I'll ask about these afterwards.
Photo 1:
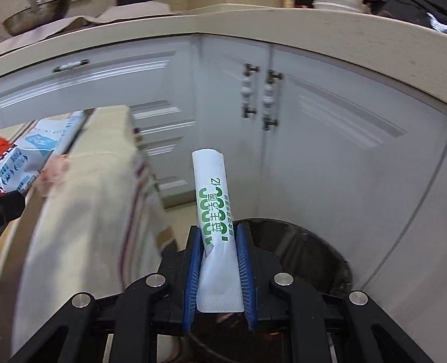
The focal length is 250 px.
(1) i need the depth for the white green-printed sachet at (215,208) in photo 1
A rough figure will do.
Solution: 13cm
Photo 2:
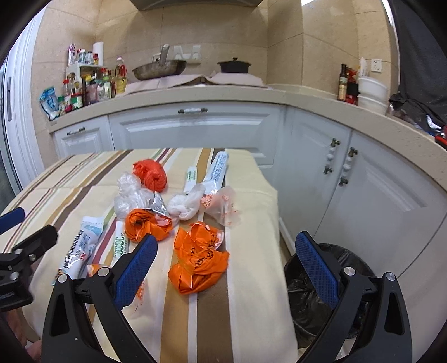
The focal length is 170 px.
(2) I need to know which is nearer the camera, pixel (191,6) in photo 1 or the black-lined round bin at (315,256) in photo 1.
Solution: The black-lined round bin at (315,256) in photo 1
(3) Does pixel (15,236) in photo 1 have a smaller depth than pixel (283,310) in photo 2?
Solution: No
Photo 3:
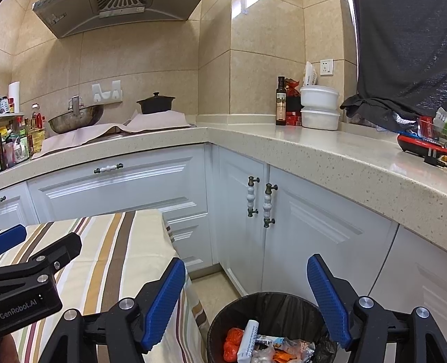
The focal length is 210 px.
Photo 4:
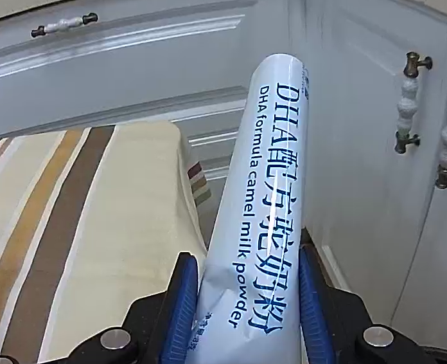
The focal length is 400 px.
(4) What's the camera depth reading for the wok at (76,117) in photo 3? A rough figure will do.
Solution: 75cm
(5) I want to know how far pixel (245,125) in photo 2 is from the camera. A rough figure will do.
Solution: 72cm
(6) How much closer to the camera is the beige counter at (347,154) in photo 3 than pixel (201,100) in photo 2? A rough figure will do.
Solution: 34cm
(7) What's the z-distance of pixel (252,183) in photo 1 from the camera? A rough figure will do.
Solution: 63cm
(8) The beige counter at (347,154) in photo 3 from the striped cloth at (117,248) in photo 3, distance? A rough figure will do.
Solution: 45cm
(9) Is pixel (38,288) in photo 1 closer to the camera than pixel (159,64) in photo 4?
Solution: Yes
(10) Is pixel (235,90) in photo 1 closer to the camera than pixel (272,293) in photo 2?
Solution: No
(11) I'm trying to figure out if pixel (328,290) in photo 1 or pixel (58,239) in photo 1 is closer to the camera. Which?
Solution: Pixel (58,239) in photo 1
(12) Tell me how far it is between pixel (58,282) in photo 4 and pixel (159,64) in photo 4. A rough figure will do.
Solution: 50cm
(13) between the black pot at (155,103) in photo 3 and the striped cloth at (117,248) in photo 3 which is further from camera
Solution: The black pot
